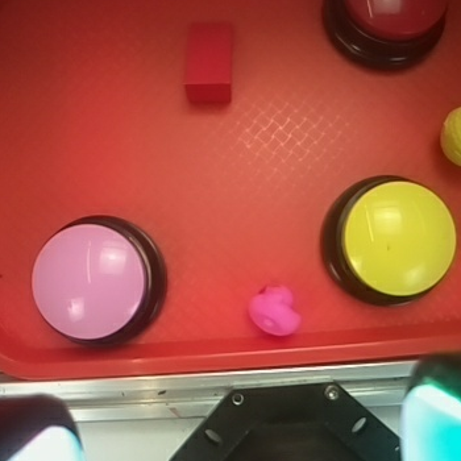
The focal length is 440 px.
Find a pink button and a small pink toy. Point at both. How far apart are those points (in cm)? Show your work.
Pink button: pixel (90, 282), depth ≈ 25.3 cm
Small pink toy: pixel (274, 311), depth ≈ 27.2 cm
Difference in the image plane ≈ 11.0 cm
Depth difference = 27.2 − 25.3 = 1.9 cm
Straight-line distance = √(difference in the image plane² + depth difference²) = √(11.0² + 1.9²) = 11.2 cm
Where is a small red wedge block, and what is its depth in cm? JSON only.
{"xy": [208, 62], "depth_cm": 27.8}
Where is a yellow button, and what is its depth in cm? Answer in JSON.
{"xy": [390, 240], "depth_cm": 26.0}
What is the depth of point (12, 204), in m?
0.294
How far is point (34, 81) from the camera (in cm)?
29.7
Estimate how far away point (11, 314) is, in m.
0.292
